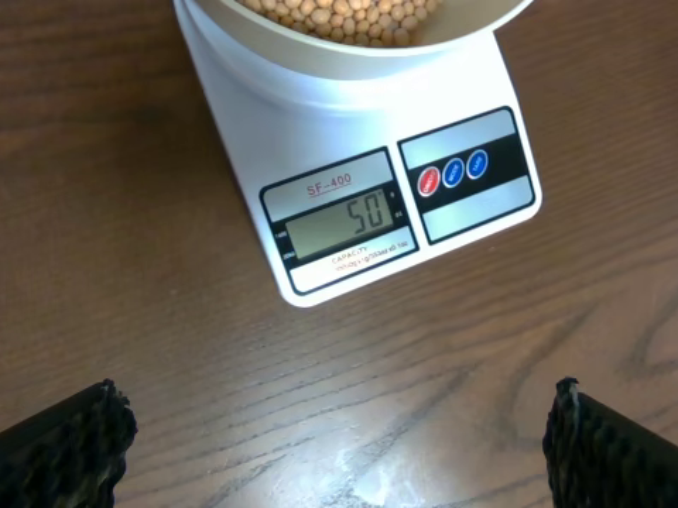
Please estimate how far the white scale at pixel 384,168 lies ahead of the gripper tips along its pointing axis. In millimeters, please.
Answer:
approx. 153 millimeters
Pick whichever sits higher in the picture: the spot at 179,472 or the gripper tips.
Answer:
the gripper tips
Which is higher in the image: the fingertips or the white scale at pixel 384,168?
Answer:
the white scale at pixel 384,168
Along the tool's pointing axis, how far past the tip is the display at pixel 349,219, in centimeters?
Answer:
approx. 13.9 centimeters
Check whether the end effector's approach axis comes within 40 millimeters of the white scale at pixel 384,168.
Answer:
yes
